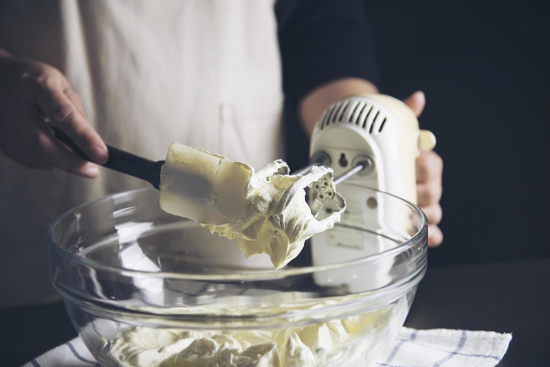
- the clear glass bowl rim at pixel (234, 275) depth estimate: 0.47 metres
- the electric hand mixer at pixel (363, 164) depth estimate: 0.65 metres
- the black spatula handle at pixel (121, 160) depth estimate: 0.59 metres
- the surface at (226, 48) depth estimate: 0.82 metres
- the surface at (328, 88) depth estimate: 0.87 metres
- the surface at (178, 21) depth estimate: 0.79 metres
